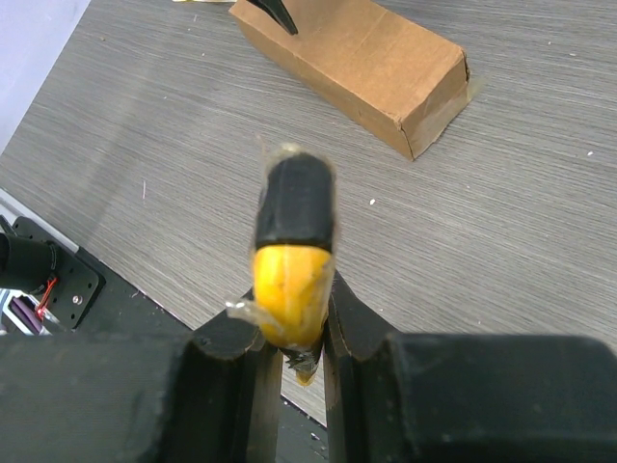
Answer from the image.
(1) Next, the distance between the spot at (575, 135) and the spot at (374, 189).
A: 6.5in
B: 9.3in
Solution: A
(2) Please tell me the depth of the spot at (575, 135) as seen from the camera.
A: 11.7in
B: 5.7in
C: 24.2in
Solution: A
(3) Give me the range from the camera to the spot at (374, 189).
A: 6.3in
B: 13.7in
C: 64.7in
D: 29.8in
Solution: B
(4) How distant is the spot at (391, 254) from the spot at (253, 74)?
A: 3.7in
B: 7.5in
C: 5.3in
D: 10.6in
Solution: D
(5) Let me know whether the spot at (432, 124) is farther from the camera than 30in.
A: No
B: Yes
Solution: A
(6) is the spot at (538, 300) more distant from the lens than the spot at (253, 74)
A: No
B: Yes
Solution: A
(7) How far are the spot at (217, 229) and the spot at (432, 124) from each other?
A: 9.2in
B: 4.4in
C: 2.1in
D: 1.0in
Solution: A
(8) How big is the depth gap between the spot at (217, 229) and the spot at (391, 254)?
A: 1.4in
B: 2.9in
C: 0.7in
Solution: B
